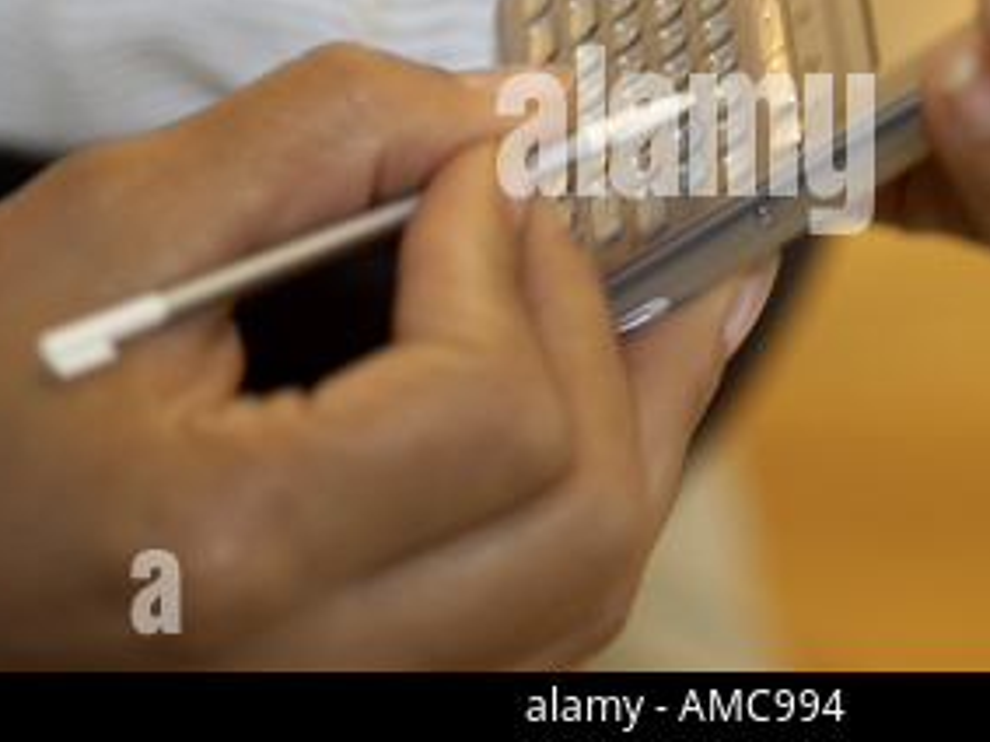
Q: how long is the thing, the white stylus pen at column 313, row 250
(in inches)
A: 3.9
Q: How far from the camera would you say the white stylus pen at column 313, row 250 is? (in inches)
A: 11.5
